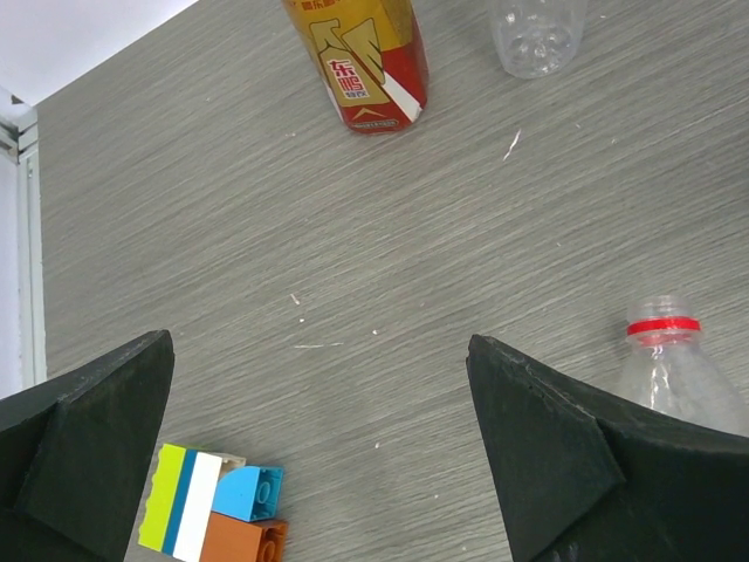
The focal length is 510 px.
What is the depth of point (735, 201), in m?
0.28
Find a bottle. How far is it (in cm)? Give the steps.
Position in the image: (536, 24)
Edge pixels: (494, 39), (581, 39)
Span in pixels = 581 - 494 = 87 px
True span ≈ 5.9 cm
Depth = focal length · true span / span in pixels = 510 · 5.9 / 87 = 34.6 cm
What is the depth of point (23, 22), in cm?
52.4
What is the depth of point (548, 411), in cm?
9.6
